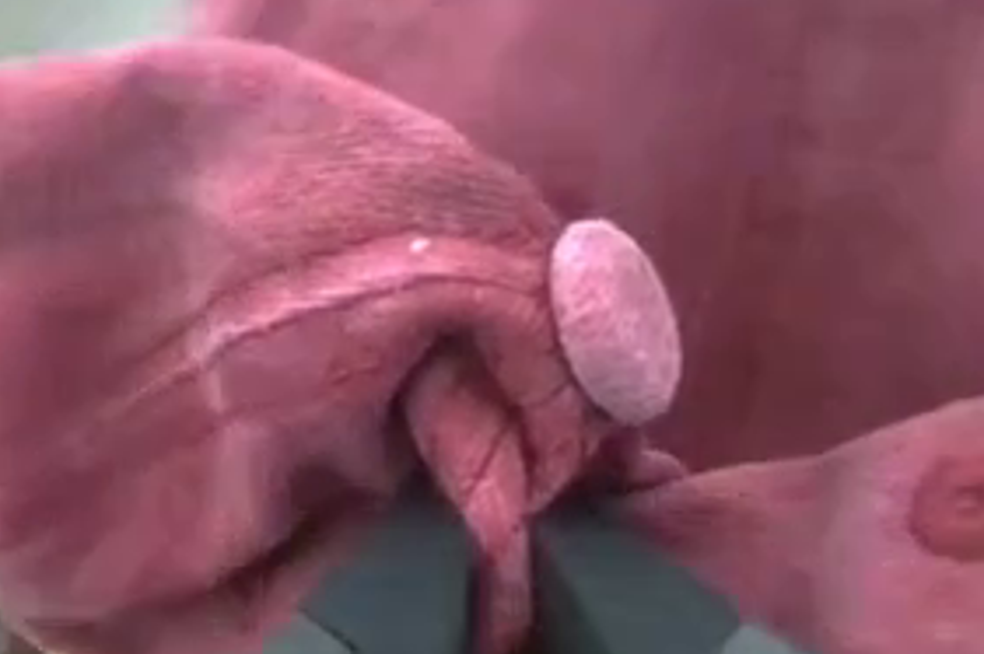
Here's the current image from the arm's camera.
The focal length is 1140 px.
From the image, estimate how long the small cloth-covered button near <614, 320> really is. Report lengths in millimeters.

about 19 mm

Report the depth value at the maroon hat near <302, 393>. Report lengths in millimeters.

about 106 mm

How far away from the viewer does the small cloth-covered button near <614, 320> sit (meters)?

about 0.101 m

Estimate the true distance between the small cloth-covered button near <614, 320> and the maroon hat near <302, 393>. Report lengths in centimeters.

about 2.9 cm

